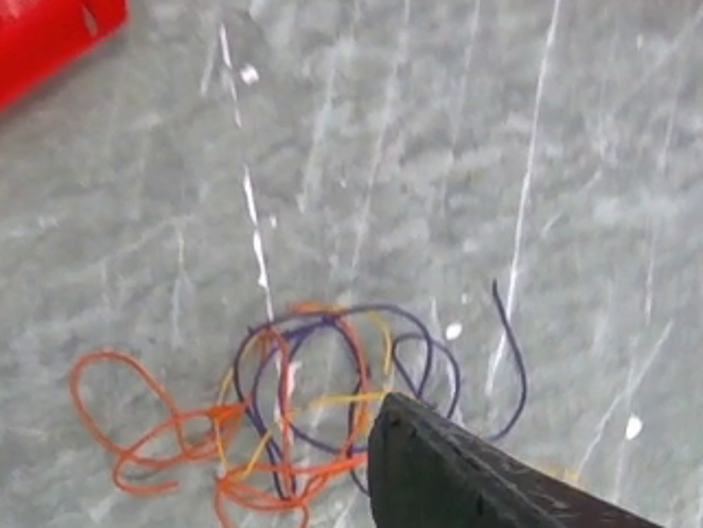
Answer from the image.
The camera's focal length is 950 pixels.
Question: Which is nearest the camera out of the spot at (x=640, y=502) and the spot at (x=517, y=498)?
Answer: The spot at (x=517, y=498), it seems.

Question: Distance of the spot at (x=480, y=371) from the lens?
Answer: It's 17.3 inches away.

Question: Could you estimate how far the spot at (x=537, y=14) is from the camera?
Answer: It's 18.3 inches away.

